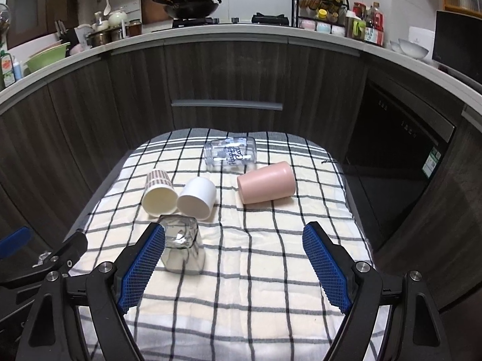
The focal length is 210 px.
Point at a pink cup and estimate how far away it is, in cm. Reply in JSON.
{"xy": [274, 182], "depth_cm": 38.9}
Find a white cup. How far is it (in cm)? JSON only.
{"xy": [196, 201], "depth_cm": 35.6}
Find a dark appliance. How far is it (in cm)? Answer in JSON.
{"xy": [400, 138], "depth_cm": 53.6}
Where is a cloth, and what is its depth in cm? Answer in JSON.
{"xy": [257, 311], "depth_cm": 24.8}
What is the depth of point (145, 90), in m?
1.001
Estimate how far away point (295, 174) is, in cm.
48.9
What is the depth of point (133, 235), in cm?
34.8
